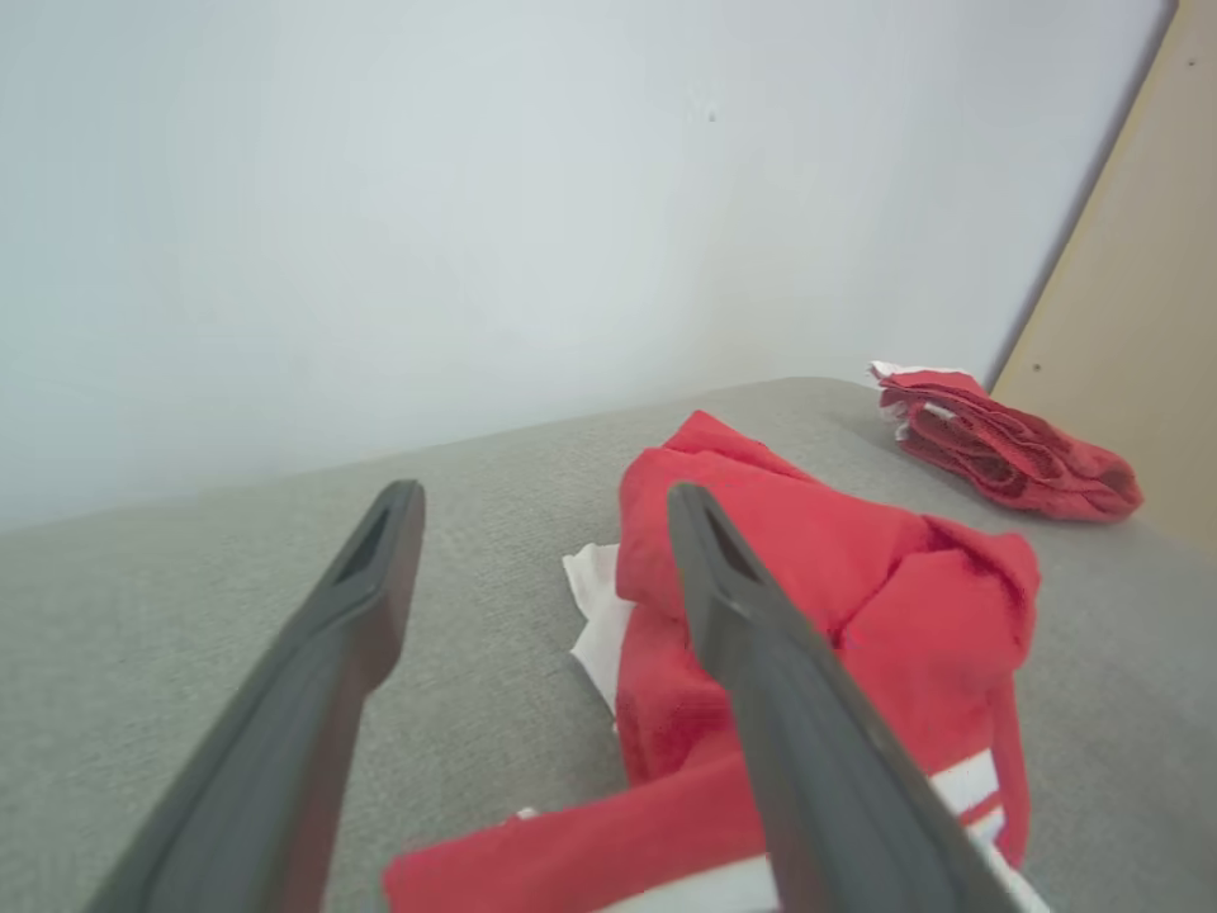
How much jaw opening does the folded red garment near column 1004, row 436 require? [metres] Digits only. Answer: 0.056
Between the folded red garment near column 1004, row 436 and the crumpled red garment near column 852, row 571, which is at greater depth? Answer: folded red garment
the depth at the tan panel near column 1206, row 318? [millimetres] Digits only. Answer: 848
